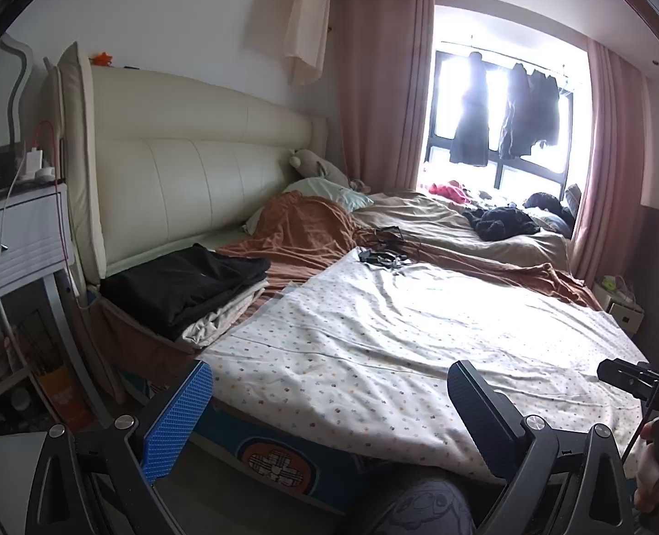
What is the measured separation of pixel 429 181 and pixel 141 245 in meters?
1.87

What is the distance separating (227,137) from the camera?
1.10m

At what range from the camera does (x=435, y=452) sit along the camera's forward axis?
1.008 ft

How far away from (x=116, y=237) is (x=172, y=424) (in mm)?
818

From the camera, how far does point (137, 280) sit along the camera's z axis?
46.5 cm

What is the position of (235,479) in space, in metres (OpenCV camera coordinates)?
(-0.257, 0.575, 0.579)

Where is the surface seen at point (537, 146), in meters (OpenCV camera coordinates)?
(1.788, -1.063, 1.785)

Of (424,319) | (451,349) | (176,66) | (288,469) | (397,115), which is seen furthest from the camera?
(397,115)

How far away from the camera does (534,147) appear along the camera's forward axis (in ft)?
5.71

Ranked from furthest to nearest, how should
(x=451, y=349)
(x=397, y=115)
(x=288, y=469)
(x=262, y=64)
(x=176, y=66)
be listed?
(x=397, y=115)
(x=262, y=64)
(x=176, y=66)
(x=451, y=349)
(x=288, y=469)

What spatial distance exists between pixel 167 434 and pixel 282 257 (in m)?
0.89

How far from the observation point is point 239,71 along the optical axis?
1.16 meters

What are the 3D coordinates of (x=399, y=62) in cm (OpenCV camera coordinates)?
(48.2, -141.4, 152.3)

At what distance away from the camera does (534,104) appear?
152.2 centimetres

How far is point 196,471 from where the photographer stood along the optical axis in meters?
0.57

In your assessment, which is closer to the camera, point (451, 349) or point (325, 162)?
point (451, 349)

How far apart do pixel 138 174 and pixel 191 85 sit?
446mm

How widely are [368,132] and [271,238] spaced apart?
4.005 feet

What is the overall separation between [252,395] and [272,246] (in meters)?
0.72

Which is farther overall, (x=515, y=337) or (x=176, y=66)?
(x=176, y=66)

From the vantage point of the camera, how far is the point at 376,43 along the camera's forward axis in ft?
4.97

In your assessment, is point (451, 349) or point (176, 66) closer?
point (451, 349)

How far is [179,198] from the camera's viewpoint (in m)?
0.85
